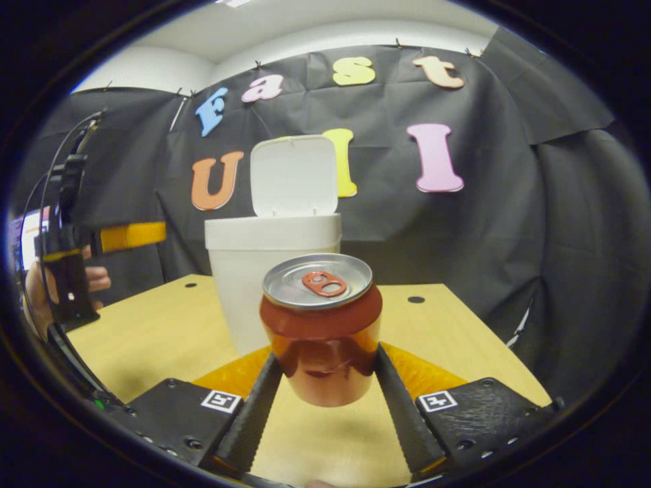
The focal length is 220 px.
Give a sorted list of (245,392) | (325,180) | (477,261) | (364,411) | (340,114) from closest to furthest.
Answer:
(245,392), (364,411), (325,180), (477,261), (340,114)

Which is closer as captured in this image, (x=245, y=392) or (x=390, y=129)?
(x=245, y=392)

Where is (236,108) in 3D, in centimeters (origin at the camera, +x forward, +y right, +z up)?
(83.3, -46.1, 79.0)

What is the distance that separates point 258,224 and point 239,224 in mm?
29

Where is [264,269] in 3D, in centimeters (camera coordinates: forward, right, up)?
(28.3, -8.3, -3.8)

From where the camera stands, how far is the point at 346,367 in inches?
3.65

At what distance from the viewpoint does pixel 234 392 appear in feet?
0.232

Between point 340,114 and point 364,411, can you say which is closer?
point 364,411

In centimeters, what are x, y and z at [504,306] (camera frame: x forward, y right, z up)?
(57.6, 67.9, -26.2)

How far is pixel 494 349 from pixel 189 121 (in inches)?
68.08

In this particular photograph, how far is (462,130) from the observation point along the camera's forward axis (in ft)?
1.769

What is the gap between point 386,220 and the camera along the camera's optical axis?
2.280 feet

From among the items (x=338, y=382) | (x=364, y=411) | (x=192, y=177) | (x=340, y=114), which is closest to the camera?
(x=338, y=382)

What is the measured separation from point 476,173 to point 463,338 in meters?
0.581

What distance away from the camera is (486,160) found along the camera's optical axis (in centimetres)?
53.7

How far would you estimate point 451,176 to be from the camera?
0.588 meters

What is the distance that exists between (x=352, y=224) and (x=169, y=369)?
27.96 inches

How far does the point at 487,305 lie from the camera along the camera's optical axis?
1.999 feet

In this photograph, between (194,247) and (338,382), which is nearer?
(338,382)

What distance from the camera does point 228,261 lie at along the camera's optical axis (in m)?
0.288

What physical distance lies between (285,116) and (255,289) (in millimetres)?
840

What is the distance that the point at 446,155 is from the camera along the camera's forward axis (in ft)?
1.906

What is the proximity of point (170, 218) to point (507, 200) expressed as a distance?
59.87 inches
